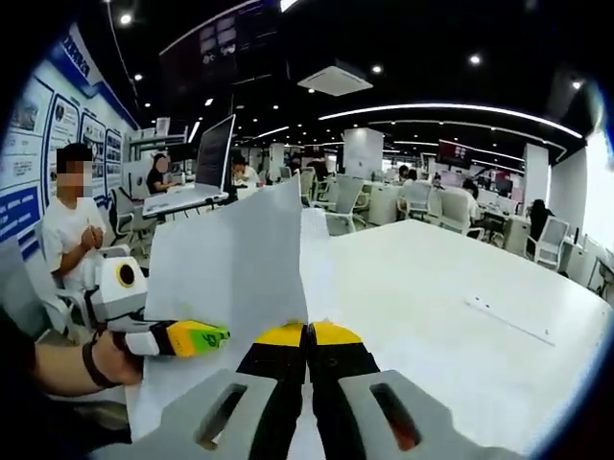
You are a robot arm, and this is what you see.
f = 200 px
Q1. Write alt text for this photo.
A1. A gripper with yellow tips reaches toward white paper on a white table in a busy open-plan office.

Q2. Tell me how far into the scene the table at (451, 287) sits, measured from the camera. No need to be exact. Use a full sentence.
A2. Relative to the camera, the table at (451, 287) sits at a depth of 0.4 metres.

Q3. What distance is pixel (366, 196) from the camera at? No need to be exact. Tell me briefly.
A3. Pixel (366, 196) appears at a camera distance of 3.7 metres.

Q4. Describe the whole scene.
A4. A wide-angle view shows a large white table in an open-plan office with a black ceiling and bright strip lights. A gripper with yellow tips is at the bottom, next to a raised sheet of white paper and a hand with a second yellow-tipped device. People sit at desks in the background, and a person in a white t-shirt sits on the left near a wall of blue and white posters.

Q5. does pixel (357, 170) sit further than 9 metres away from the lens
A5. no

Q6. Is pixel (355, 82) more distant from the camera than 5 metres?
A6. no

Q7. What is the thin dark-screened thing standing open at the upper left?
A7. An open laptop

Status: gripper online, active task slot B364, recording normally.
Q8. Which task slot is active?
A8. B364

